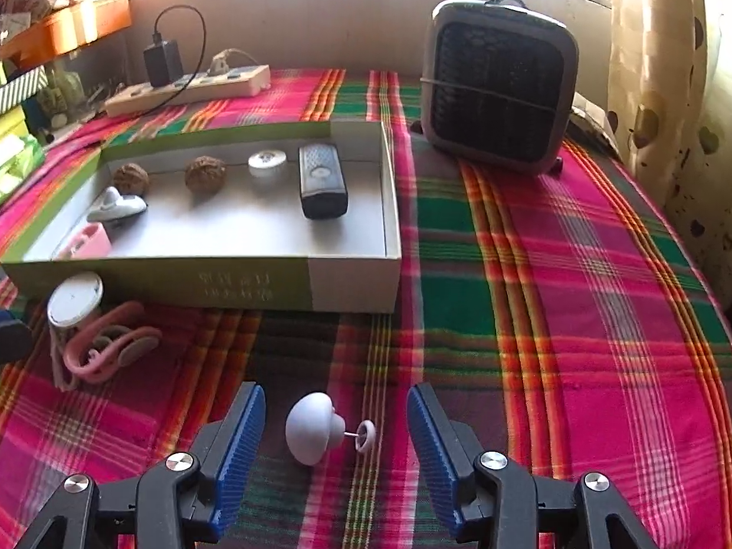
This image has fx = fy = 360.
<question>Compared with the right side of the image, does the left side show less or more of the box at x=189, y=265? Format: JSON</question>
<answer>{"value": "more"}</answer>
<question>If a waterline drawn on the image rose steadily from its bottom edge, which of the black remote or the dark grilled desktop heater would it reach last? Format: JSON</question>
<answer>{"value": "the dark grilled desktop heater"}</answer>
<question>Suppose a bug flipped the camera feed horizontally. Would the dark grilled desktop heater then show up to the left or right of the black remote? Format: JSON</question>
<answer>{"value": "left"}</answer>
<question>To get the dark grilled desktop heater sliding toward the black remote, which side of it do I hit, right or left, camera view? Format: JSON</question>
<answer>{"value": "right"}</answer>
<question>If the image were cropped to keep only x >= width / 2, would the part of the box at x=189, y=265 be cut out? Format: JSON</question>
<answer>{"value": "yes"}</answer>
